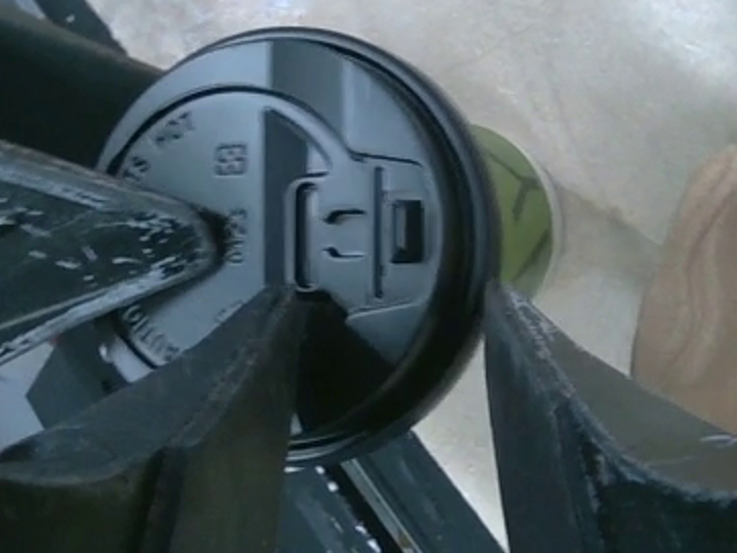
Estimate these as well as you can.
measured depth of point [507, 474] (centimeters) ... 11.5
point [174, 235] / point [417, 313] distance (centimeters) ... 4.7
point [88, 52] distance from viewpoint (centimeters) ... 19.3
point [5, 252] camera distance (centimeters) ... 14.4
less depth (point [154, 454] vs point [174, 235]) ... point [154, 454]
